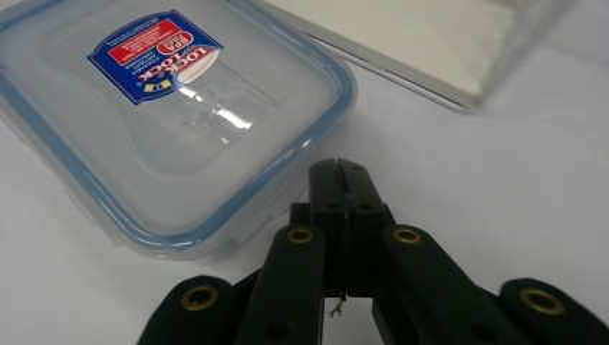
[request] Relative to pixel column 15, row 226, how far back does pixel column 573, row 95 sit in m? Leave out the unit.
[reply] 0.048
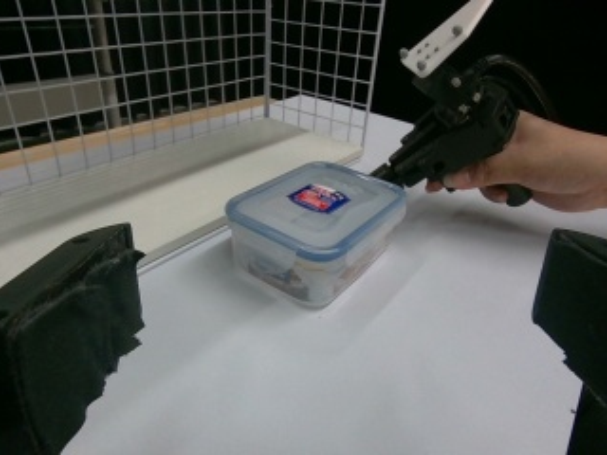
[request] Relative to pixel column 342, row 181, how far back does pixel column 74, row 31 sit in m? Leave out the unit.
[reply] 0.116
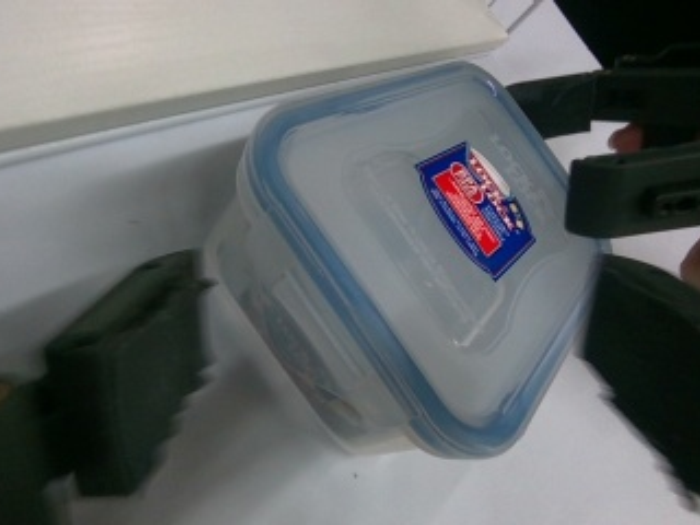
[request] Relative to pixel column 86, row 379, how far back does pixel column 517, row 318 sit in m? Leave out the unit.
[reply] 0.059
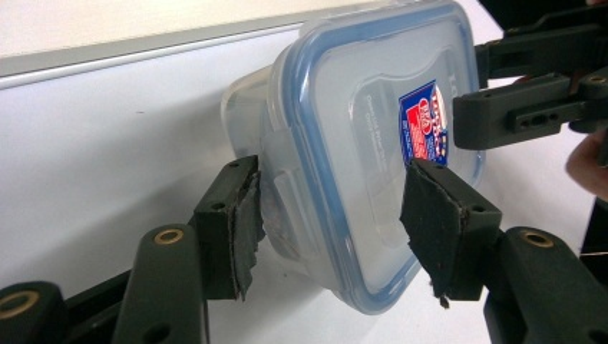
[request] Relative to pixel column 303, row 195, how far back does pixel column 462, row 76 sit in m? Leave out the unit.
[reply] 0.056
